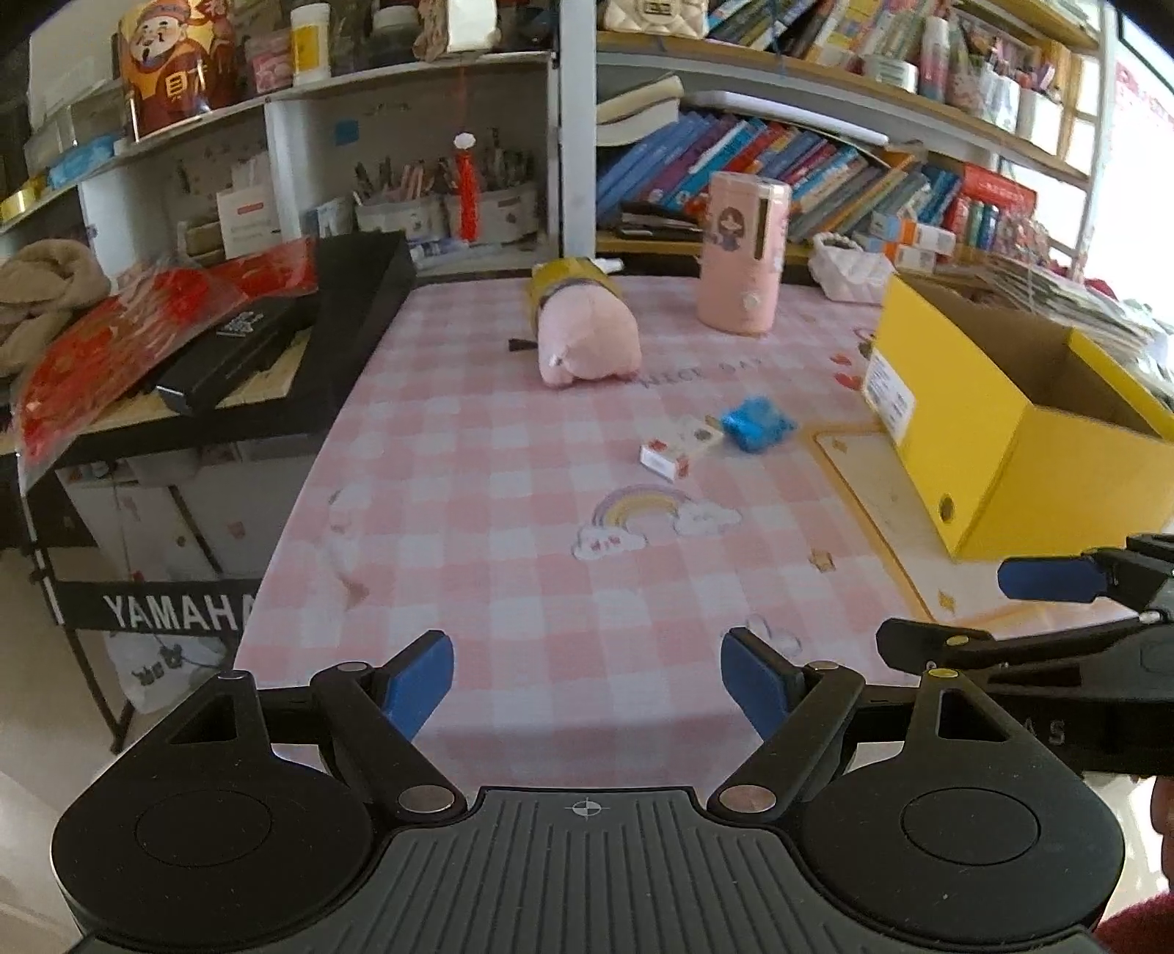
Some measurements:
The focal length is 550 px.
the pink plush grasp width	7.9 cm
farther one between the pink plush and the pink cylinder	the pink cylinder
